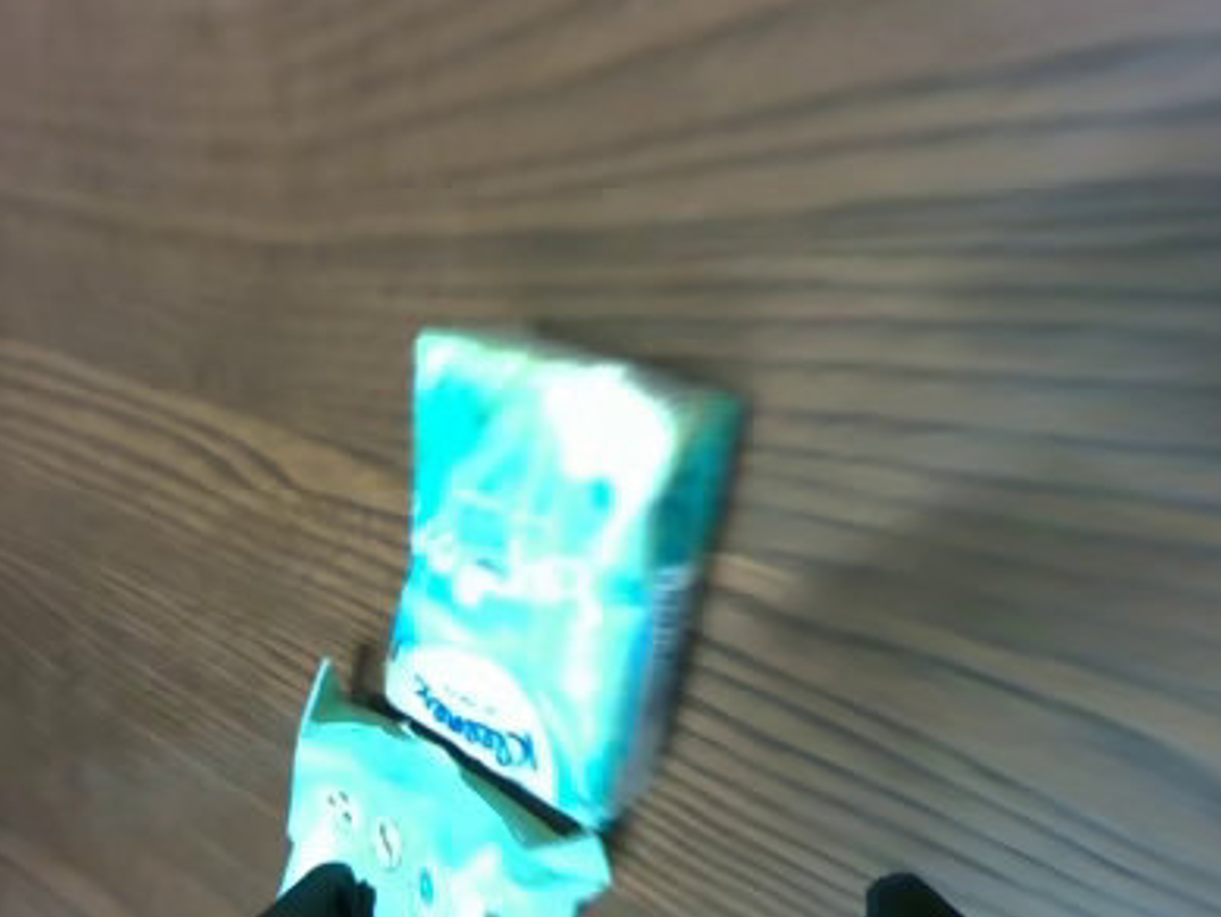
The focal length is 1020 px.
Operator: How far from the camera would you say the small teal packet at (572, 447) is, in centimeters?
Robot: 15.5 cm
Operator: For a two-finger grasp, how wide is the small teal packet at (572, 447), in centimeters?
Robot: 4.8 cm
